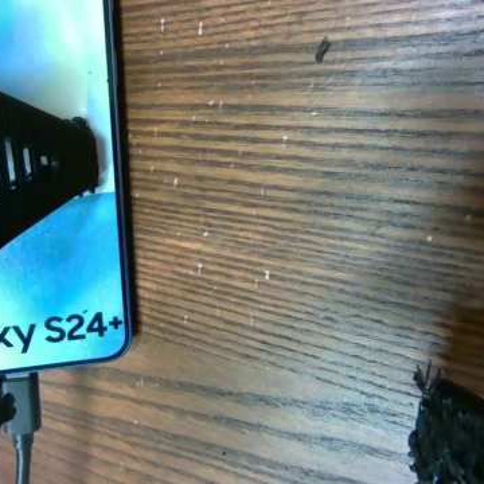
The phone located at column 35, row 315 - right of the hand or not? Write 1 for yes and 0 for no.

0

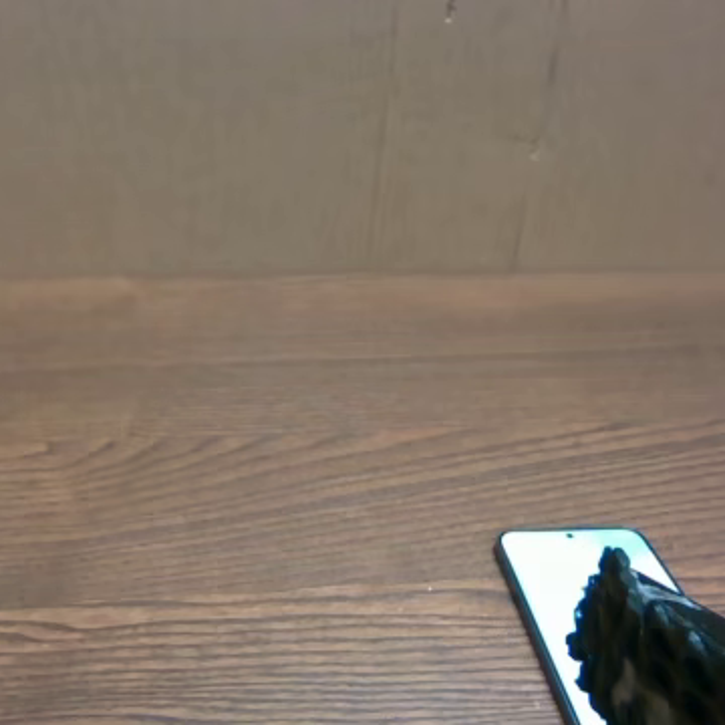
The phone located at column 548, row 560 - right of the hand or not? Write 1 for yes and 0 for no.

1

